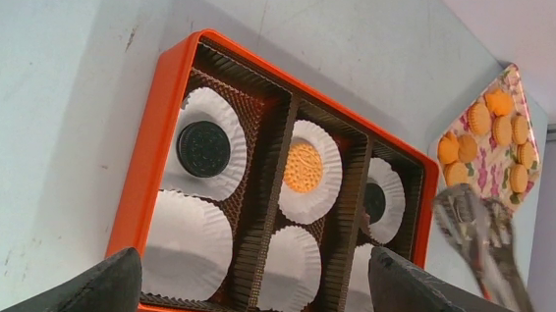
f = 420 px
**Question:** In the image, which direction should the golden cookie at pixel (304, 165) be nudged to increase its distance from the pleated white paper liner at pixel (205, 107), left or right?
**Answer:** right

**Question:** For someone opposite the camera, to bring the golden cookie closer to the pleated white paper liner, should I say move it to your left or right?
**Answer:** right

